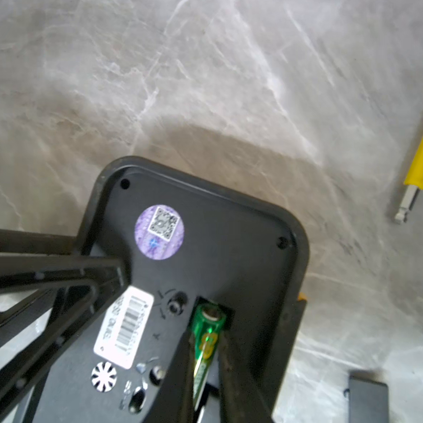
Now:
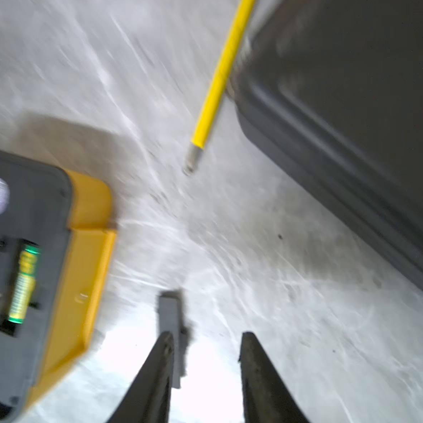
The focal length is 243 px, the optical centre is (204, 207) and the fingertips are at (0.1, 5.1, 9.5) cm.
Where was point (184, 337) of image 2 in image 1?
out of view
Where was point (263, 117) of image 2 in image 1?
out of view
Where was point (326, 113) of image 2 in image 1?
out of view
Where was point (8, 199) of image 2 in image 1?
[182, 239]
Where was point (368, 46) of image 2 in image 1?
out of view
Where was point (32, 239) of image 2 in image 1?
[218, 301]
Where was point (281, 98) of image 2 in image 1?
out of view
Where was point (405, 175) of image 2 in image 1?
out of view
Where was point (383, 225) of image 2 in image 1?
out of view
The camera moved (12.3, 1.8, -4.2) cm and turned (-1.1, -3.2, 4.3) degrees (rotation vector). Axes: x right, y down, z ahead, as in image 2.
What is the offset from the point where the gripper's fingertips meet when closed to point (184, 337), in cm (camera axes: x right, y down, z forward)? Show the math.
In image 1: out of view, so can't triangulate
Depth ≈ 16.4 cm
Right of the camera ≈ -1.3 cm
Down from the camera ≈ 8.2 cm
Offset = (right, down, depth) − fingertips = (-1.3, 8.2, 16.4) − (0.1, 5.1, 9.5) = (-1.4, 3.1, 6.9) cm
Would closing now pinch that exact spot? no
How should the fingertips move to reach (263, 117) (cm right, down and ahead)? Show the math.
In image 1: out of view, so can't triangulate
Depth ≈ 10.9 cm
Right of the camera ≈ 2.6 cm
Down from the camera ≈ -3.7 cm
Offset = (right, down, depth) − fingertips = (2.6, -3.7, 10.9) − (0.1, 5.1, 9.5) = (2.5, -8.8, 1.4) cm
Would closing now pinch that exact spot? no
